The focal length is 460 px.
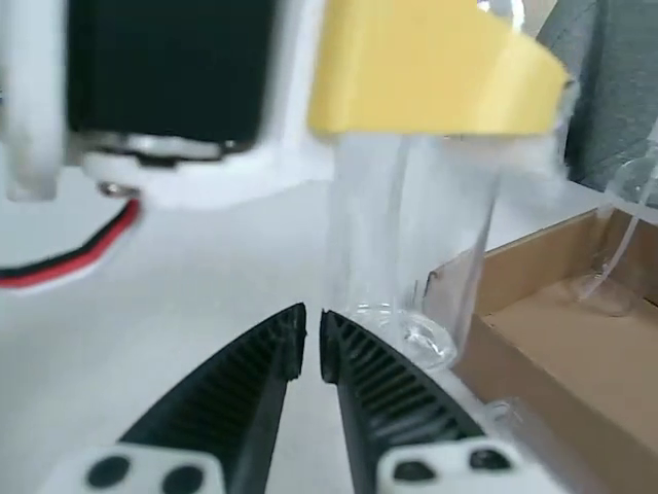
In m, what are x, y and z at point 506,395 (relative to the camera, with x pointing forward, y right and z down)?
(0.220, 0.079, 0.070)

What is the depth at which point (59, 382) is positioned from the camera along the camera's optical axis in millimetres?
244

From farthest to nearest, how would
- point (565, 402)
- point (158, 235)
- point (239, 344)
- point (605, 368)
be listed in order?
point (158, 235) → point (605, 368) → point (565, 402) → point (239, 344)

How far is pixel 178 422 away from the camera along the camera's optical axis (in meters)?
0.086

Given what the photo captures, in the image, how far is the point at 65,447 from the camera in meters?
0.215

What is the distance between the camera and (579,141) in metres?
0.415

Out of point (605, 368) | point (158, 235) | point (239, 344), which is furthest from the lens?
point (158, 235)

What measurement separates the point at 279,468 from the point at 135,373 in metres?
0.097

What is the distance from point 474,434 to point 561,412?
0.133 meters

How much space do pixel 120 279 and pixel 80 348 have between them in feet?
0.199

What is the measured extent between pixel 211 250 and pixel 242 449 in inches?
10.69

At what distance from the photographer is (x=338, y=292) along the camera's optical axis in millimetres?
306

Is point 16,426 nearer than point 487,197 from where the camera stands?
Yes

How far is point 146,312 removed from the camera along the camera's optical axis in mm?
289

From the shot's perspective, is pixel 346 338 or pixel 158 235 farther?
pixel 158 235

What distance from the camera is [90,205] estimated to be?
37.8 cm

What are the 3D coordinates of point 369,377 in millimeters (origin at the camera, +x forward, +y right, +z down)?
(102, 7, 28)

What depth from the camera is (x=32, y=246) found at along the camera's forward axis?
0.333m

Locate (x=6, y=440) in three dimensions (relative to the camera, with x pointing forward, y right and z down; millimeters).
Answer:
(216, -157, 91)

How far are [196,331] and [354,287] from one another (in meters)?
0.103

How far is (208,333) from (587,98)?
14.26 inches

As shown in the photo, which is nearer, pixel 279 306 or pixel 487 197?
pixel 279 306

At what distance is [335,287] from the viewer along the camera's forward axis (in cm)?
31.0
